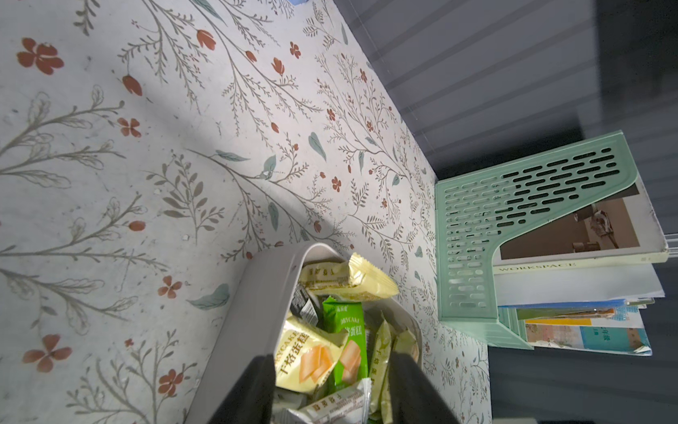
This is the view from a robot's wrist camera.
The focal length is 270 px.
Operator: From pixel (x=245, y=418), how far is pixel (x=481, y=96), in mm? Roughly is fine. Just the number.
Robot: 545
Operator: quick check: pixel (x=94, y=115) or pixel (x=481, y=96) closer to cam?
Robot: pixel (x=94, y=115)
Operator: If you stretched a string from pixel (x=481, y=384) straight to pixel (x=94, y=115), how long would it be, in mm? Roughly is fine. Just the number.
Robot: 719
Operator: Is pixel (x=530, y=267) more than 800 millimetres from where the picture was taken? (Y/N)
Robot: N
Operator: Given pixel (x=481, y=384) and pixel (x=245, y=418), return the one closer to the camera.
Robot: pixel (x=245, y=418)
